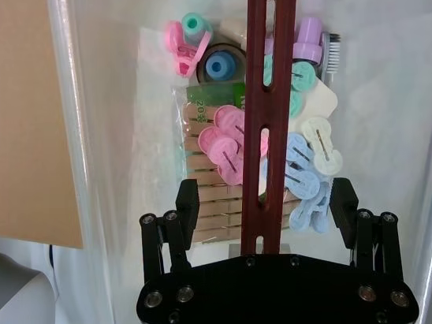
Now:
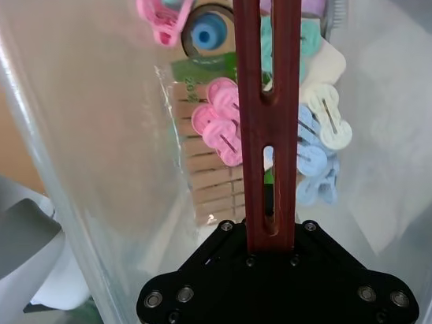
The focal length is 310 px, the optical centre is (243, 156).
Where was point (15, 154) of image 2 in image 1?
out of view
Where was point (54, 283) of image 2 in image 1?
out of view
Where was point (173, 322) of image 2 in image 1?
on the gripper
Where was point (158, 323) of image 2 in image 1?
on the gripper
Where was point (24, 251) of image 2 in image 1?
out of view
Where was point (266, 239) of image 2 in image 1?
moved
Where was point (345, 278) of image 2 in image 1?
on the gripper
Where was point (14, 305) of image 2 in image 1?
out of view
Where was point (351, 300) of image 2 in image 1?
on the gripper
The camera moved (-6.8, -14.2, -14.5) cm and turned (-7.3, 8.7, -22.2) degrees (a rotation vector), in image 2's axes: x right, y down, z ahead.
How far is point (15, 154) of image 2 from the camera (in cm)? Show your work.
Same point in image 1: out of view, so can't triangulate
Depth by eye ≈ 45.9 cm
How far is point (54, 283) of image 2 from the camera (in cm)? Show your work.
Same point in image 1: out of view, so can't triangulate
Depth by eye ≈ 77.2 cm
